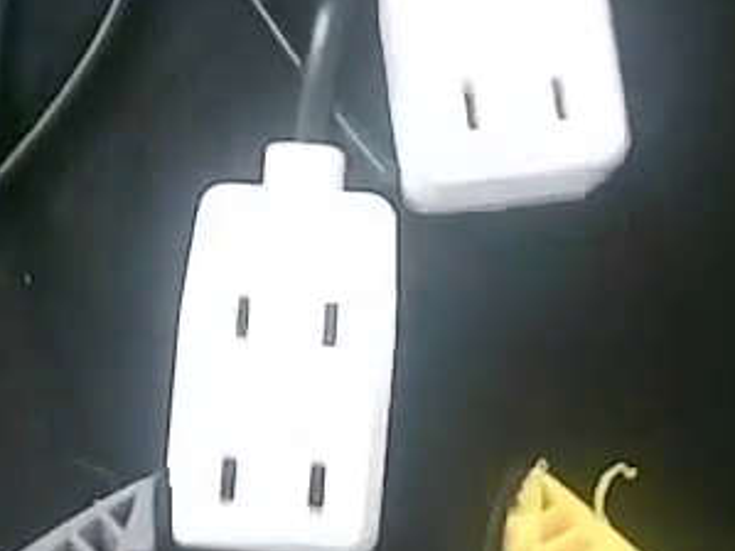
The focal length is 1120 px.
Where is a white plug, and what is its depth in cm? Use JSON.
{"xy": [291, 281], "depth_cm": 15.0}
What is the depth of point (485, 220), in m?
0.168
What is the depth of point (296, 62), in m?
0.170
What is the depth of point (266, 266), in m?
0.150
